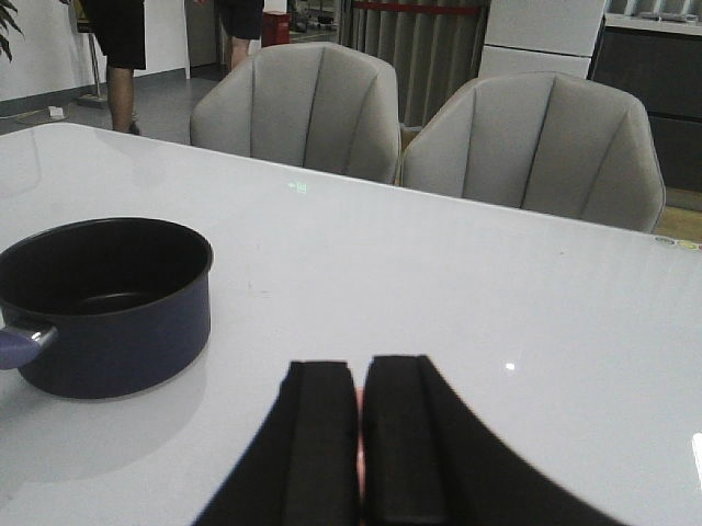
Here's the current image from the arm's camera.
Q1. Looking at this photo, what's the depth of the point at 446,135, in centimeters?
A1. approximately 102.6 centimeters

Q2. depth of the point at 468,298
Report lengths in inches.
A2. approximately 23.0 inches

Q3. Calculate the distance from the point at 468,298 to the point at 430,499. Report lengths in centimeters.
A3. approximately 52.2 centimeters

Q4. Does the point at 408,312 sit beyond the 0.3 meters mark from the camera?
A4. yes

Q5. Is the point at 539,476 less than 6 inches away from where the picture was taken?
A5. yes

